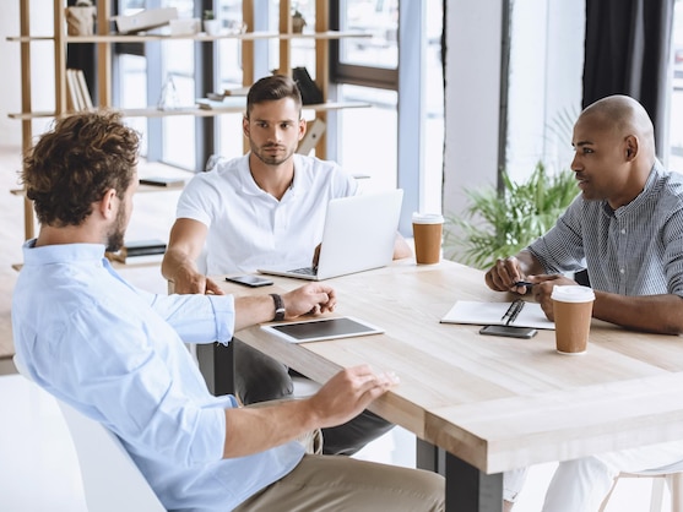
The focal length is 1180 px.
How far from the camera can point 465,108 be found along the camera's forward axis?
239 inches

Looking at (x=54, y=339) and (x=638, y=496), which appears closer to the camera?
(x=54, y=339)

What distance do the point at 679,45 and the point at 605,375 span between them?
3.02 meters

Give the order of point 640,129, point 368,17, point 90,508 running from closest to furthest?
point 90,508 → point 640,129 → point 368,17

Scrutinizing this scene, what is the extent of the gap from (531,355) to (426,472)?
0.31 metres

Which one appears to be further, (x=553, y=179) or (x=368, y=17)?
(x=368, y=17)

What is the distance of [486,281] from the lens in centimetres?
285

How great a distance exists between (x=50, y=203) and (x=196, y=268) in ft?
3.66

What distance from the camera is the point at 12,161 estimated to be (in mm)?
11034

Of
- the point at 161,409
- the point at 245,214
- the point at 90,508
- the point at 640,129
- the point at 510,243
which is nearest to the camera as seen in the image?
the point at 161,409

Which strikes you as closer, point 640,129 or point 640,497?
point 640,129

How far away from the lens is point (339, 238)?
9.54 ft

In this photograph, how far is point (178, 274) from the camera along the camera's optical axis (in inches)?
117

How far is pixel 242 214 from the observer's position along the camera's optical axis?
3478mm

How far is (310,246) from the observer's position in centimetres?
353

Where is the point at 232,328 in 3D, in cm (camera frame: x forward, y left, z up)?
(255, 24, -16)

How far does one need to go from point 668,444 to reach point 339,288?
2.79 feet

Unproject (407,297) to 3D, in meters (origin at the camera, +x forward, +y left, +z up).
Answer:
(2.78, -0.16, -0.10)

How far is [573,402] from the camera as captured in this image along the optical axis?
1985mm

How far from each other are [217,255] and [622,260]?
1.23m

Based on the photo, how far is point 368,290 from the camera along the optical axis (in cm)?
285

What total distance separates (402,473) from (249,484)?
31cm

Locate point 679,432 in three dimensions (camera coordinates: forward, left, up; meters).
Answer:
(1.96, -0.57, -0.30)
